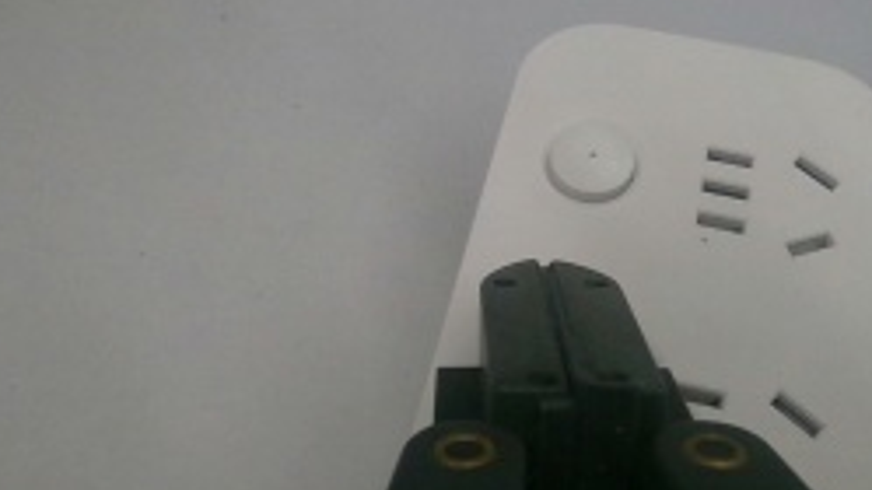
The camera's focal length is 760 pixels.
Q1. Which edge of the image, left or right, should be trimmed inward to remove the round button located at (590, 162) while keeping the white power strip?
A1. Left

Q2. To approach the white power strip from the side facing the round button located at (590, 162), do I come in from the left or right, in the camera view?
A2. Left

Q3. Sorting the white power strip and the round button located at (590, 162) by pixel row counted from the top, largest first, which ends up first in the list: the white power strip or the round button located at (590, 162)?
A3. The white power strip

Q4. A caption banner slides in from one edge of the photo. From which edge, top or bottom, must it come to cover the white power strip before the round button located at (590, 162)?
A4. Bottom

